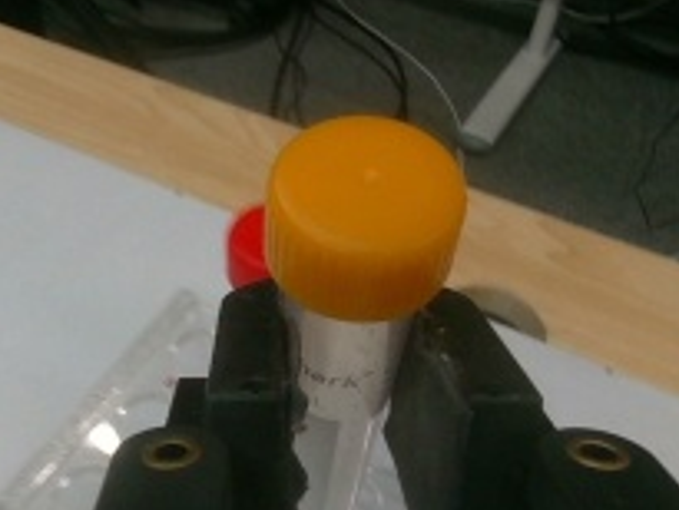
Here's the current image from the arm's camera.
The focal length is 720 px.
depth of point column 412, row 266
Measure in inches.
2.6 inches
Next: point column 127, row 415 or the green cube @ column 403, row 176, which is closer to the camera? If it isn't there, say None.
None
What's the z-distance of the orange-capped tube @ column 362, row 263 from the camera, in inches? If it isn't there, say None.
2.5 inches
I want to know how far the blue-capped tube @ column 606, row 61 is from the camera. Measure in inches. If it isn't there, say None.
None
